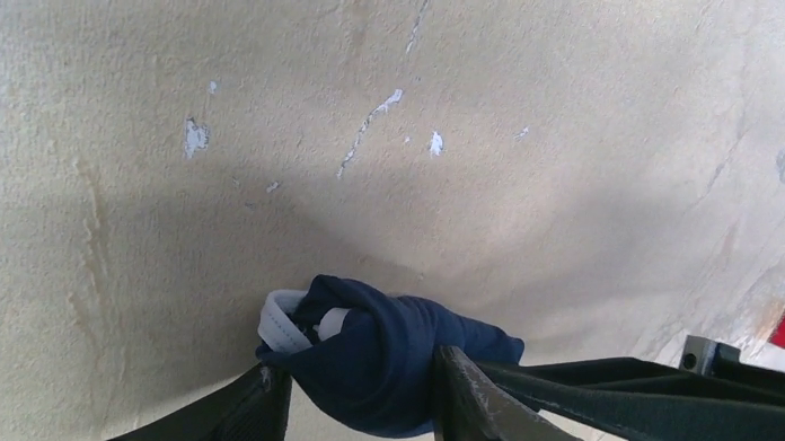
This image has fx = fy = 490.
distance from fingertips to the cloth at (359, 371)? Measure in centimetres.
1.7 cm
